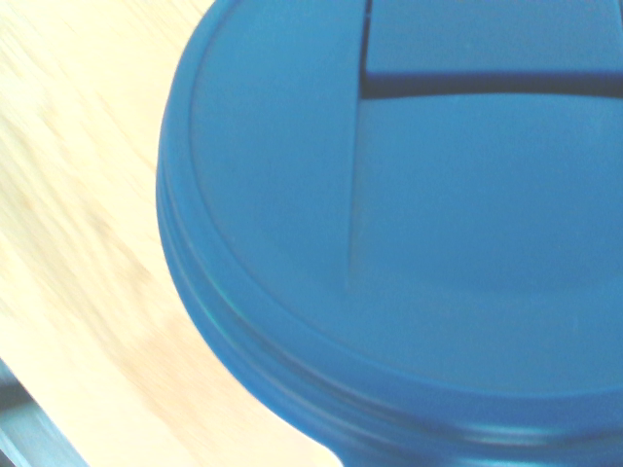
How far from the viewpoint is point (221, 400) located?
1.233 feet

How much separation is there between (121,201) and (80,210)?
0.087 ft

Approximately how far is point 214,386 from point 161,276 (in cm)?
7.8

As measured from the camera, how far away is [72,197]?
1.265 feet

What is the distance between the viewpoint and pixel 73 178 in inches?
15.22

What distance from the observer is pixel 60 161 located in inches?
15.25

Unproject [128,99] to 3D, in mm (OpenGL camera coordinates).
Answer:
(-120, 84, -387)

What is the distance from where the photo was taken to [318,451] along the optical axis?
1.226 feet

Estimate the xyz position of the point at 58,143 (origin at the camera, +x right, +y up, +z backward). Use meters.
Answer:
(-0.166, 0.056, -0.388)

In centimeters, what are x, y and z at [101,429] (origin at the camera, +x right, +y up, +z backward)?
(-13.2, -12.6, -37.3)

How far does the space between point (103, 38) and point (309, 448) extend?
0.30 m

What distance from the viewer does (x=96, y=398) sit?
375mm

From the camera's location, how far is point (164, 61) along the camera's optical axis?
39.2cm

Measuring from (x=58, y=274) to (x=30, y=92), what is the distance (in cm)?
12.1

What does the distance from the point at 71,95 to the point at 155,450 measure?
23.5 centimetres

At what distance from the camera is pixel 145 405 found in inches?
14.76

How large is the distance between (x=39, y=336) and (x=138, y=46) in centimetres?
19.8

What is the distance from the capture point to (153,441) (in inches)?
14.69
